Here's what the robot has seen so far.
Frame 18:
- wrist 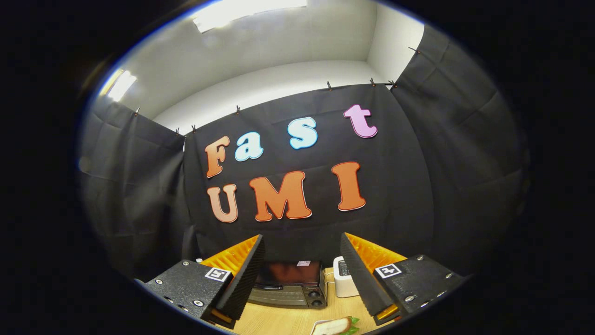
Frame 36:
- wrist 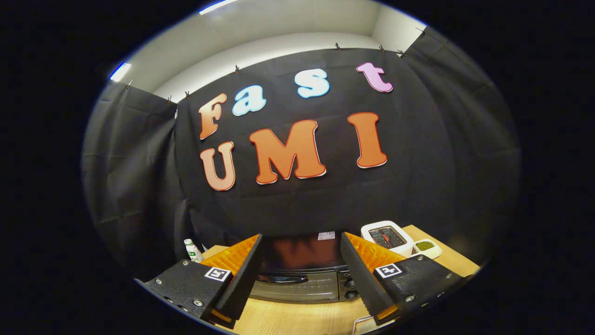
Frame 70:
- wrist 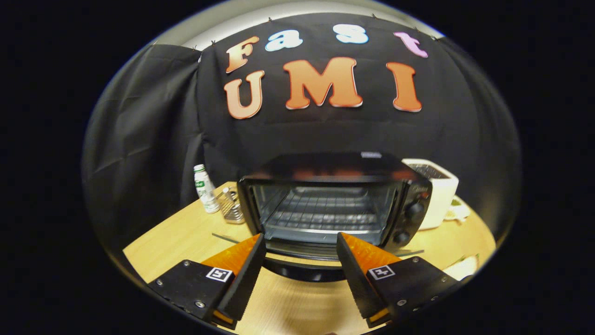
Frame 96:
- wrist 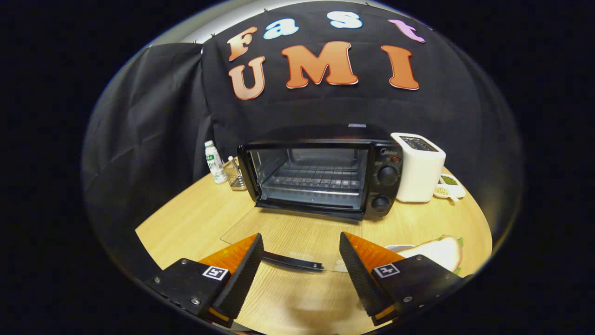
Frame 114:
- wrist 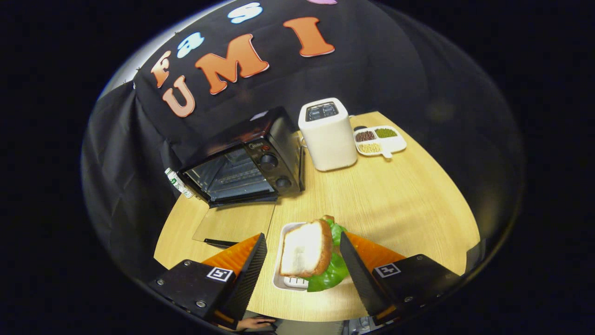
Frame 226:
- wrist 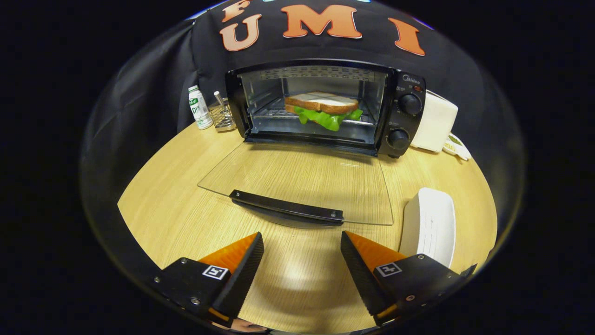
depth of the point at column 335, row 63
Roughly 15.1 cm

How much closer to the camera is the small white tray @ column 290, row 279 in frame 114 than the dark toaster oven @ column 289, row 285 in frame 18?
11.0 cm

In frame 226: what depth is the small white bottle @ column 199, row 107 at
Roughly 34.9 cm

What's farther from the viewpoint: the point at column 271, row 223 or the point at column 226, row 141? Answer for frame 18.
The point at column 226, row 141

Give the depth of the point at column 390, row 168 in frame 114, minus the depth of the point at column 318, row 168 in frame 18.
-47.5 cm

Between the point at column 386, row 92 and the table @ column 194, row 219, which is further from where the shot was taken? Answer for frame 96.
The point at column 386, row 92

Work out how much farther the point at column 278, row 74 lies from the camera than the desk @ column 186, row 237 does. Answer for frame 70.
Roughly 28.1 cm

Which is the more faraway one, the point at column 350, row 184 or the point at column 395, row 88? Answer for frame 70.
The point at column 395, row 88

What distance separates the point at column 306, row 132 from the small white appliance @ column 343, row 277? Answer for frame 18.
Roughly 85.9 cm

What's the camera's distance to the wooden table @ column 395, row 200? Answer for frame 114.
Roughly 28.1 cm

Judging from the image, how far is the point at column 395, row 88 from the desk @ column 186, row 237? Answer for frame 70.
Roughly 96.9 cm

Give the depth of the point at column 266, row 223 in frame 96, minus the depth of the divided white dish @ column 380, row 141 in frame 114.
-8.7 cm

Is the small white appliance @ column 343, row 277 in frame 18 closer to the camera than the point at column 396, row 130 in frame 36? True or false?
True

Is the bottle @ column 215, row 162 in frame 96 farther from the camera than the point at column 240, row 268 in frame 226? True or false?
True

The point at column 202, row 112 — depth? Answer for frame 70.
Roughly 74.2 cm

